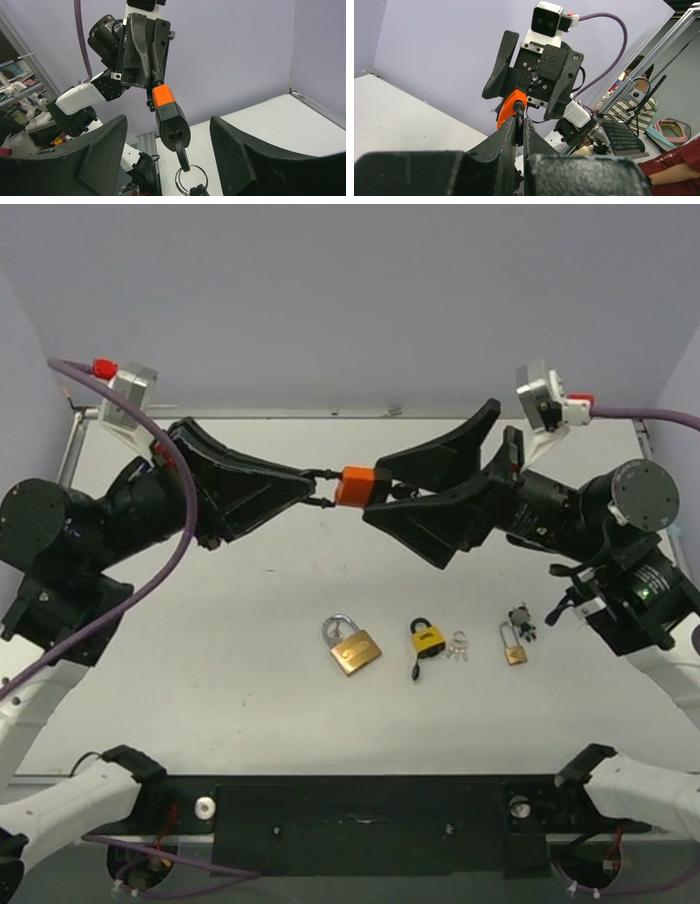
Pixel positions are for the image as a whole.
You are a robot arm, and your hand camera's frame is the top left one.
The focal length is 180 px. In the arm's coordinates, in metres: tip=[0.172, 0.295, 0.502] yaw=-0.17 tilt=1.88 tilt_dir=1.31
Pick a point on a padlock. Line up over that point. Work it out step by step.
Padlock: pixel (169, 116)
Going straight down, the gripper lands at: (168, 119)
Error right in the picture ≈ 0.005 m
Error up in the picture ≈ -0.014 m
Picture right, in the arm's axes = (cos(yaw), sin(yaw)) = (cos(-0.17), sin(-0.17)) = (0.986, -0.169)
Picture up, in the arm's axes = (-sin(yaw), cos(yaw)) = (0.169, 0.986)
Move = error right * picture right + error up * picture up = 0.005 * (0.986, -0.169) + (-0.014) * (0.169, 0.986) = (0.003, -0.015) m
Target = tip + move = (0.172, 0.295) + (0.003, -0.015) = (0.175, 0.280) m
Length of the move = sqrt(0.003^2 + (-0.015)^2) = 0.015 m
Lined up to begin with (within 0.02 m)? 0.015 < 0.02, so yes
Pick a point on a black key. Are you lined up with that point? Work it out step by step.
Black key: pixel (182, 154)
Going straight down, the gripper lands at: (168, 119)
Error right in the picture ≈ 0.010 m
Error up in the picture ≈ -0.037 m
Picture right, in the arm's axes = (cos(yaw), sin(yaw)) = (cos(-0.17), sin(-0.17)) = (0.986, -0.169)
Picture up, in the arm's axes = (-sin(yaw), cos(yaw)) = (0.169, 0.986)
Move = error right * picture right + error up * picture up = 0.010 * (0.986, -0.169) + (-0.037) * (0.169, 0.986) = (0.004, -0.038) m
Target = tip + move = (0.172, 0.295) + (0.004, -0.038) = (0.176, 0.257) m
Length of the move = sqrt(0.004^2 + (-0.038)^2) = 0.038 m
Lined up (within 0.02 m)? 0.038 >= 0.02, so no
